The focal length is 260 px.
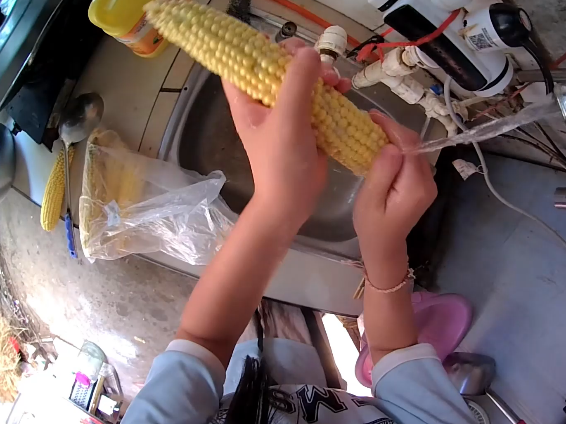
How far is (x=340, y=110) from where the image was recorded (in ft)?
0.51

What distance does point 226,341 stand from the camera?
0.24 meters

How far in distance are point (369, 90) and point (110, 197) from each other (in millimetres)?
535

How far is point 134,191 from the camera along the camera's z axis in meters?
0.40

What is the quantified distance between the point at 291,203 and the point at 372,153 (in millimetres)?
68

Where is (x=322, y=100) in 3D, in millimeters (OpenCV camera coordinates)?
(23, -70, 147)

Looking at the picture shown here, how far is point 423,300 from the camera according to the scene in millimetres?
509

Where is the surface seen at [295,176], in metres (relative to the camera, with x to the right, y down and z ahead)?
(0.008, -0.022, 0.156)

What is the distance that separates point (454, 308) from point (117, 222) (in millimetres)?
847

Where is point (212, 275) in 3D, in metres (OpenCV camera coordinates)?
(-0.066, 0.058, 0.225)

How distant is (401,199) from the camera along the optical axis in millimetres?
171

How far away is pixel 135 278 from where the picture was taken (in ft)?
4.23

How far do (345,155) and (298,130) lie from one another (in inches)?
2.02

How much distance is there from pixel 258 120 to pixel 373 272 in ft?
0.58

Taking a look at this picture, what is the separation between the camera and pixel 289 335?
19.26 inches

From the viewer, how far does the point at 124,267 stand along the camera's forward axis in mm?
1253

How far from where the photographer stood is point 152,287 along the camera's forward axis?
1.26 m
